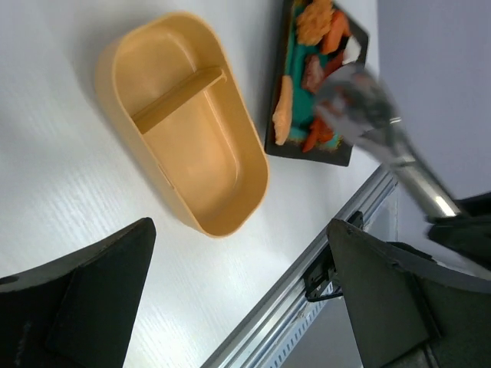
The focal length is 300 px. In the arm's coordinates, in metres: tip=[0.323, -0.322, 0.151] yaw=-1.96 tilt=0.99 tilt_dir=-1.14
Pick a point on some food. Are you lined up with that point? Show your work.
Food: pixel (281, 116)
Spot straight below the gripper: (119, 183)
Error right in the image ≈ 0.172 m
Error up in the image ≈ 0.057 m
Image right, in the arm's axes = (cos(yaw), sin(yaw)) = (cos(-1.96), sin(-1.96)) = (-0.379, -0.925)
Image up, in the arm's axes = (-sin(yaw), cos(yaw)) = (0.925, -0.379)
Move = error right × image right + error up × image up = 0.172 × (-0.379, -0.925) + 0.057 × (0.925, -0.379) = (-0.012, -0.181) m
Target = tip + move = (0.323, -0.322) + (-0.012, -0.181) = (0.311, -0.503) m
Length of the move = √((-0.012)² + (-0.181)²) = 0.181 m
Lined up (within 0.02 m)? 0.181 ≥ 0.02, so no
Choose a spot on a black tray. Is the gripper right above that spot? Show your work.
Black tray: pixel (336, 156)
Spot straight below the gripper: (119, 183)
Error right in the image ≈ 0.318 m
Error up in the image ≈ 0.002 m
Image right, in the arm's axes = (cos(yaw), sin(yaw)) = (cos(-1.96), sin(-1.96)) = (-0.379, -0.925)
Image up, in the arm's axes = (-sin(yaw), cos(yaw)) = (0.925, -0.379)
Move = error right × image right + error up × image up = 0.318 × (-0.379, -0.925) + 0.002 × (0.925, -0.379) = (-0.119, -0.295) m
Target = tip + move = (0.323, -0.322) + (-0.119, -0.295) = (0.204, -0.617) m
Length of the move = √((-0.119)² + (-0.295)²) = 0.318 m
Lined up (within 0.02 m)? 0.318 ≥ 0.02, so no
